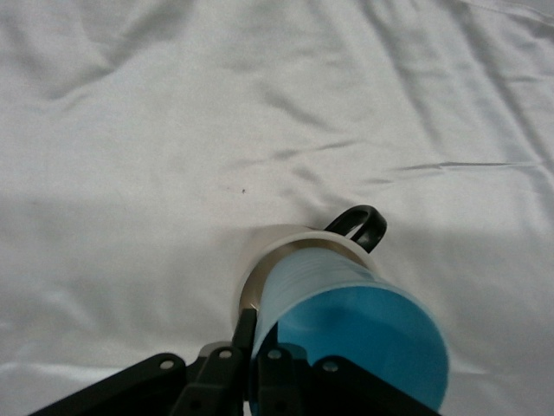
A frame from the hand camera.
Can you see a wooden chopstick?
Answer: No
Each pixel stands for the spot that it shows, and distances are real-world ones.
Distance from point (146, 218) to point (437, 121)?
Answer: 10.2 inches
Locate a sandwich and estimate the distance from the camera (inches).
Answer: I'd need a view that shows the sandwich, and this one doesn't.
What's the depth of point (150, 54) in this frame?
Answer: 10.1 inches
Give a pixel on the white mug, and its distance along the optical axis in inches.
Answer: (277, 251), 8.9 inches
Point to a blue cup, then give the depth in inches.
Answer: (355, 329), 7.4 inches
